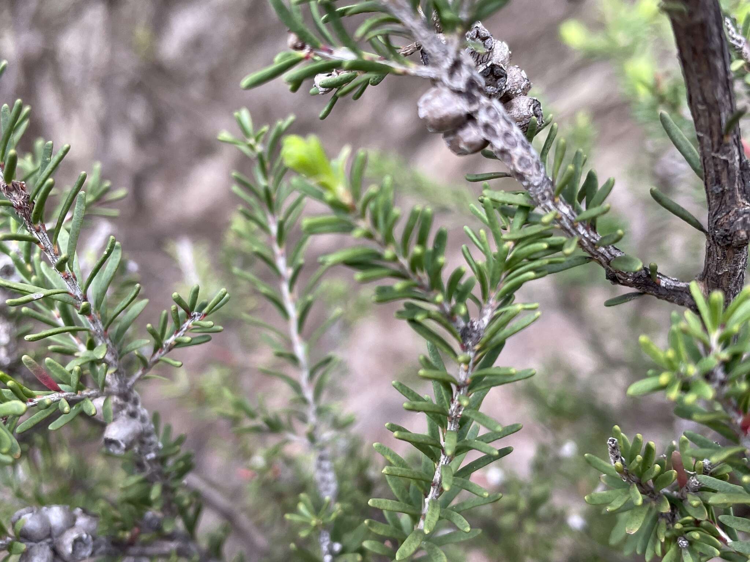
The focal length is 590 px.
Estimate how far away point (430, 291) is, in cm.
5.3
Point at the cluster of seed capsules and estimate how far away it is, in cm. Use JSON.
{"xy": [495, 87], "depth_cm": 6.1}
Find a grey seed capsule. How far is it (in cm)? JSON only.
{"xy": [442, 109], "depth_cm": 5.1}
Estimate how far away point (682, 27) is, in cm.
5.0
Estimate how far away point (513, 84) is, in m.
0.062
